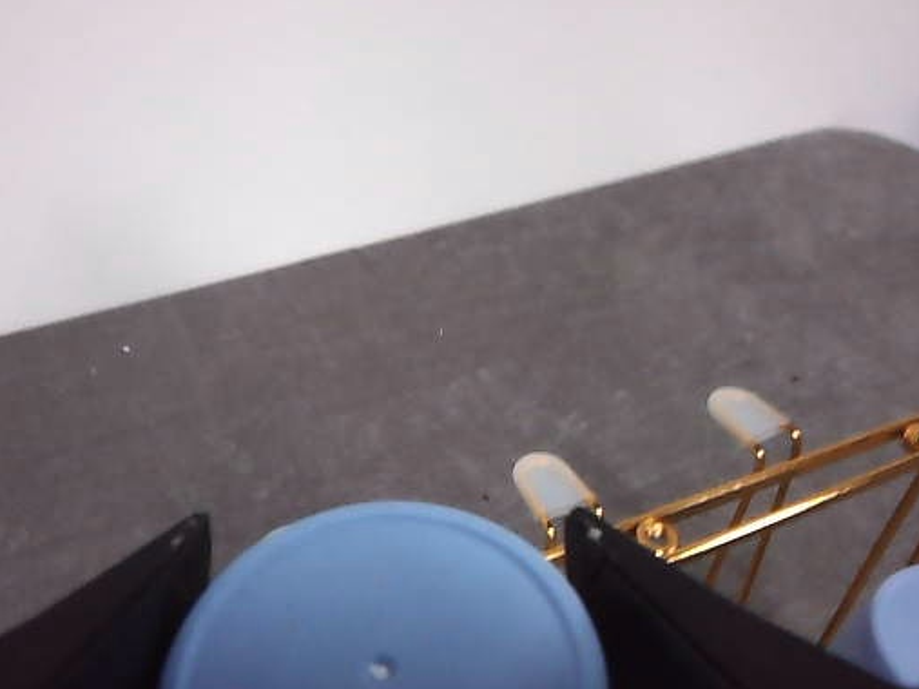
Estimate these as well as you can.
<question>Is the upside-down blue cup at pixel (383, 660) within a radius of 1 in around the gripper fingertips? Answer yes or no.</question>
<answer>No</answer>
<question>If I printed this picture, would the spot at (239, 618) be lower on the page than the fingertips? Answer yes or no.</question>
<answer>Yes</answer>
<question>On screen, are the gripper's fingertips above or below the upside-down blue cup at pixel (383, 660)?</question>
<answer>Above</answer>
